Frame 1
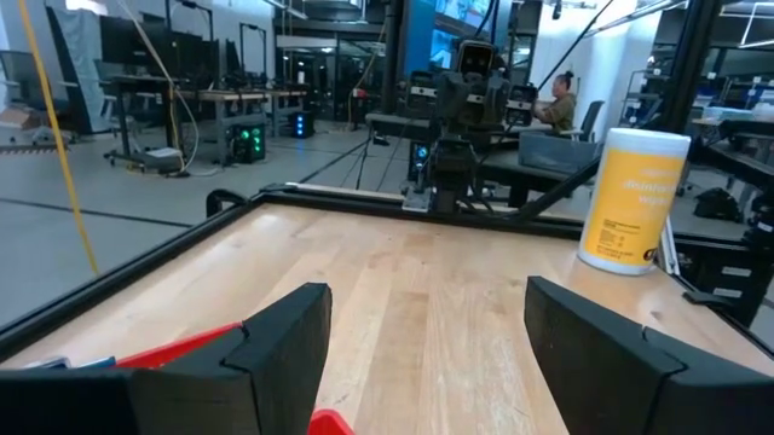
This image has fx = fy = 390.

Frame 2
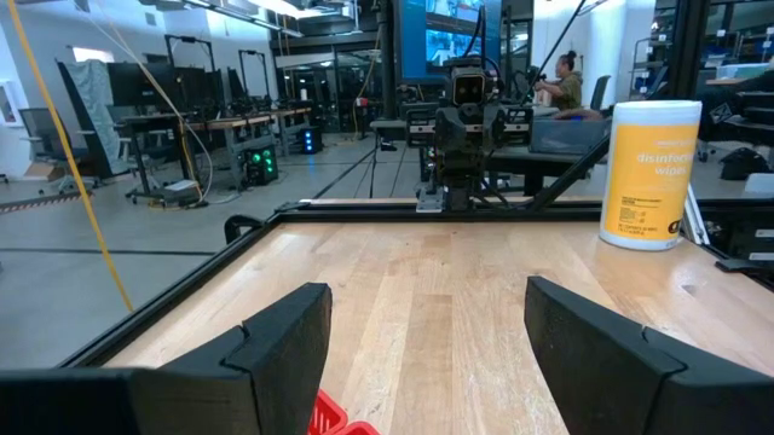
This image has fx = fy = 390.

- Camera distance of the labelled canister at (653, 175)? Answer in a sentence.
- The camera is 54.5 cm from the labelled canister at (653, 175).
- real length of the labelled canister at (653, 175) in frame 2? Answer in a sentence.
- It measures roughly 21.1 cm.
